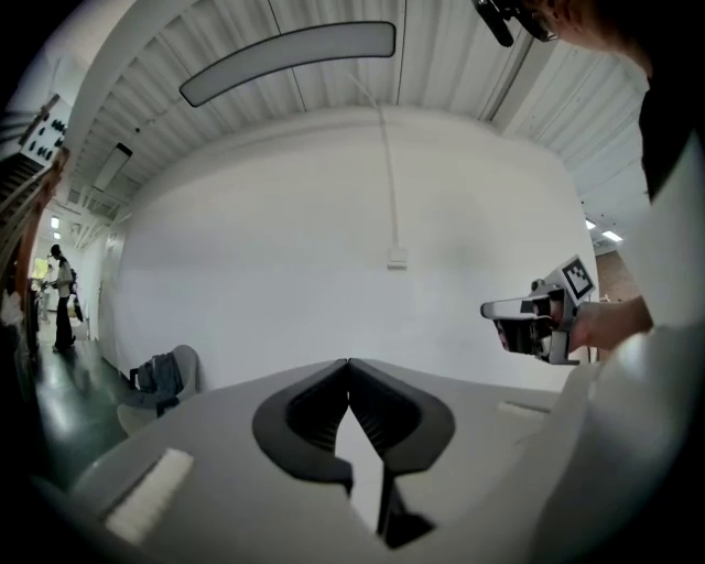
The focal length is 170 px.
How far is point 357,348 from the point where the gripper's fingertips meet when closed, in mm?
626

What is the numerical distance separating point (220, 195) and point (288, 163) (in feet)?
1.67

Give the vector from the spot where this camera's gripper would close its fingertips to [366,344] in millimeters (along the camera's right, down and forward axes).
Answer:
(54, 223, 576)

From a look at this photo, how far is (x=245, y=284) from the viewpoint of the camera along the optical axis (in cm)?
76.4

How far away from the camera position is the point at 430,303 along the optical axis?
0.69m

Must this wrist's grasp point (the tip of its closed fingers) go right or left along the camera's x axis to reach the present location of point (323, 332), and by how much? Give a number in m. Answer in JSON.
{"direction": "left", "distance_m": 0.133}

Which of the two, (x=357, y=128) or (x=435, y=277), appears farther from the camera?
(x=357, y=128)

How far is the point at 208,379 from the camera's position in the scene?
0.71 metres

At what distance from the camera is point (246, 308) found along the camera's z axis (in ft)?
2.45

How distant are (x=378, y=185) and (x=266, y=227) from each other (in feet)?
2.06

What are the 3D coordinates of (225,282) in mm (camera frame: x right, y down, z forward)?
(-687, 13, 776)

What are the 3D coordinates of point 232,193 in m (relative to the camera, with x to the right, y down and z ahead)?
(-0.761, -0.558, 0.861)

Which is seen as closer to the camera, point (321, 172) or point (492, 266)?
point (492, 266)

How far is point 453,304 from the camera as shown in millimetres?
680

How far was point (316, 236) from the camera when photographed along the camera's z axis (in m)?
0.77

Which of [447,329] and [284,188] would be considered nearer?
[447,329]

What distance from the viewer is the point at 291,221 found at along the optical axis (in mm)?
792

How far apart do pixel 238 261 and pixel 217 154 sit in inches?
42.70

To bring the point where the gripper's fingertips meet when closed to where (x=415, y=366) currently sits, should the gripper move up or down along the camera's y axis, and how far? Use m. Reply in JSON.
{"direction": "down", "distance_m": 0.325}

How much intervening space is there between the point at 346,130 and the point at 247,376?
156.3 cm

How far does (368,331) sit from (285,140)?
1302mm

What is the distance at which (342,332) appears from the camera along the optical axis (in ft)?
2.30

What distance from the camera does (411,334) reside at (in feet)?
2.22

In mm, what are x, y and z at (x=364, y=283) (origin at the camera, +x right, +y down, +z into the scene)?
(53, 15, 723)

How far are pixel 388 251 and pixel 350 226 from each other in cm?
21.4
